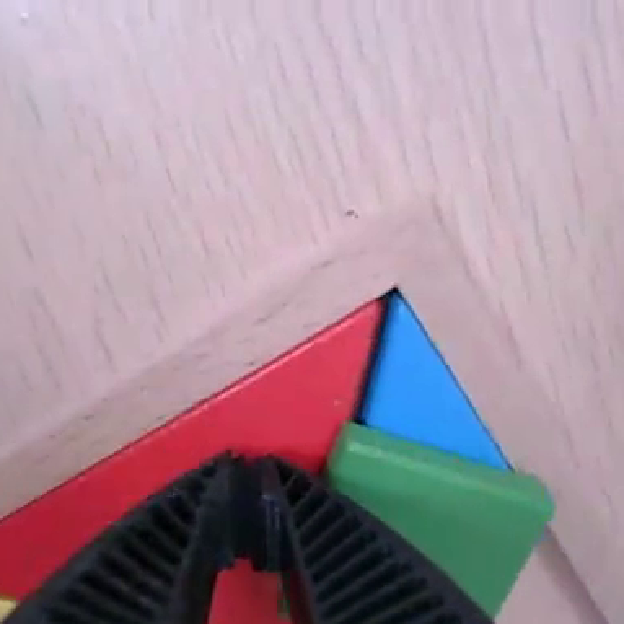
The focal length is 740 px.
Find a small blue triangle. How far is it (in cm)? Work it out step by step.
Pixel: (417, 403)
Edge pixels: (377, 427), (453, 380)
Size in the image = √((453 - 377)² + (427 - 380)²) = 89 px
Actual size ≈ 1.5 cm
Depth = focal length × actual size / size in the image = 740 × 1.5 / 89 = 12.5 cm
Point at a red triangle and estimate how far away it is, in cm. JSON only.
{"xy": [287, 411], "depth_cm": 12.8}
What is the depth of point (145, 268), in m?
0.121
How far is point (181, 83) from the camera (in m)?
0.111
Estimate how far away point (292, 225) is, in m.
0.119
